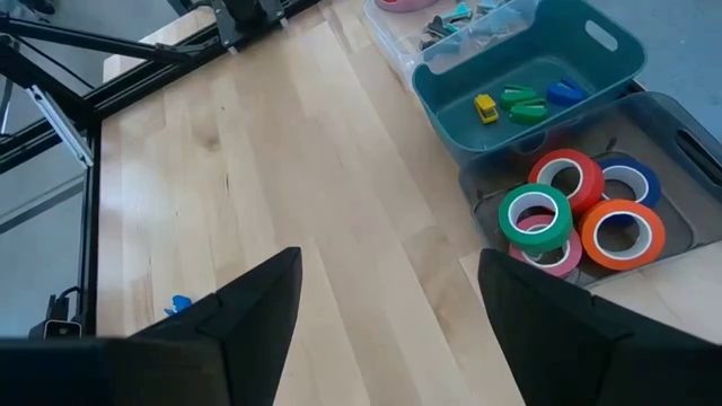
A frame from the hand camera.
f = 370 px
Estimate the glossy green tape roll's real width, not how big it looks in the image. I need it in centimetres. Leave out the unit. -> 5.9
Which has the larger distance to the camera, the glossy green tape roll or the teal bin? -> teal bin
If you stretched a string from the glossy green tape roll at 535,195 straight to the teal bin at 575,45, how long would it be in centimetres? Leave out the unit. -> 21.3
